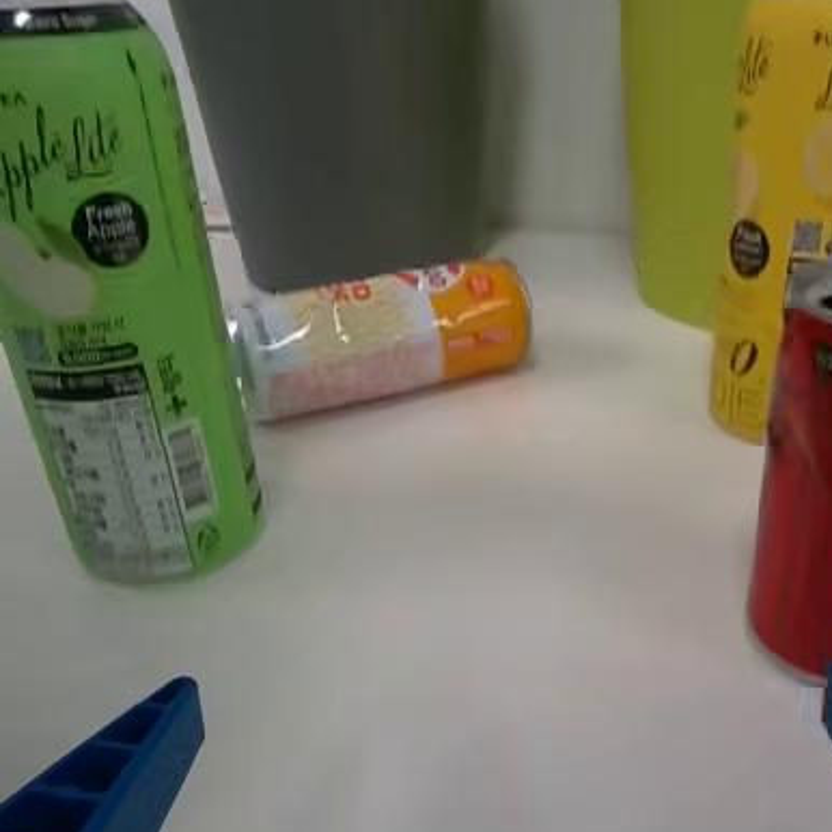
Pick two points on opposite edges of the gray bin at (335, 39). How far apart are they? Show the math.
True size ≈ 16.8 cm
Opposite edges: (190, 70), (486, 70)
Size in pixels = 486 - 190 = 296 px
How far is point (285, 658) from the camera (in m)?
0.24
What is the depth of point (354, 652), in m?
0.25
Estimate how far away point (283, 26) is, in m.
0.43
